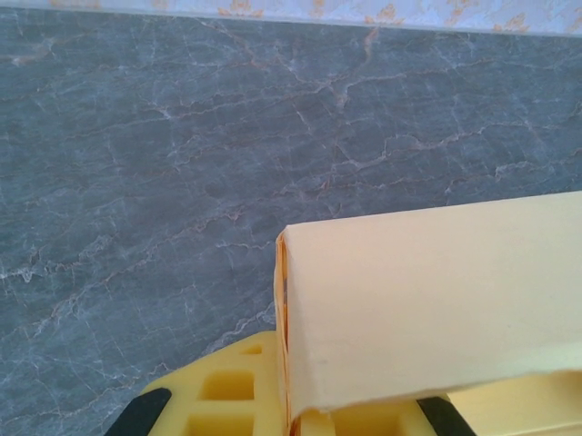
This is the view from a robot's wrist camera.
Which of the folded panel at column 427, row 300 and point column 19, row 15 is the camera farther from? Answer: Point column 19, row 15.
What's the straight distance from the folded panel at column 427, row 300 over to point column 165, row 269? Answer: Approximately 186 mm.
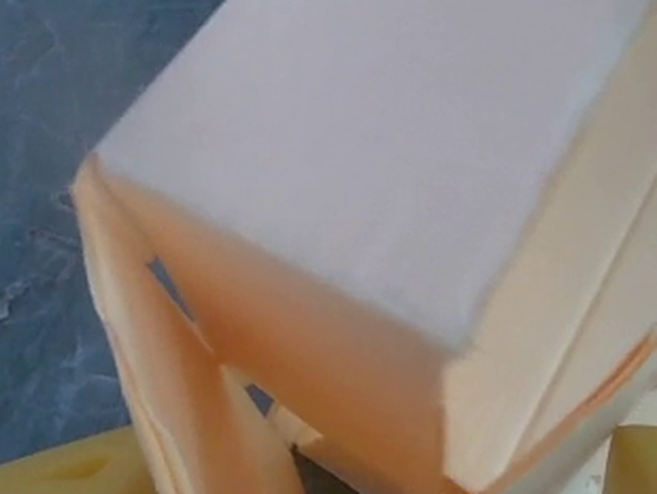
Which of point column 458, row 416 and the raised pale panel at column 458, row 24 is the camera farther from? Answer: Point column 458, row 416.
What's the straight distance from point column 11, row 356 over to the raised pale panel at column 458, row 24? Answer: Approximately 116 mm.
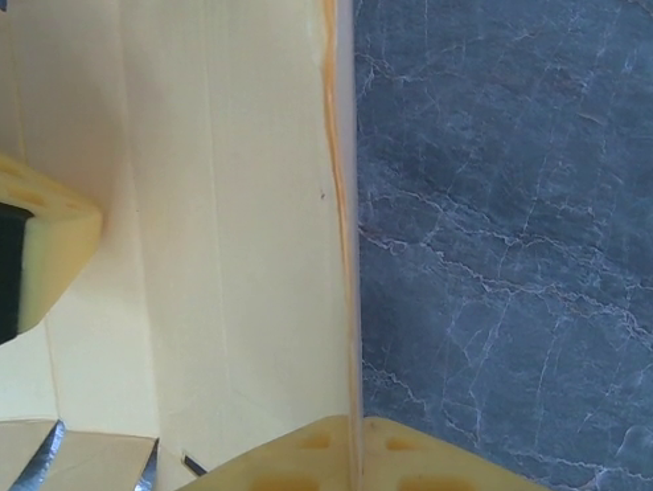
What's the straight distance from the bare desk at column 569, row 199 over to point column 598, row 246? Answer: Approximately 22 mm.
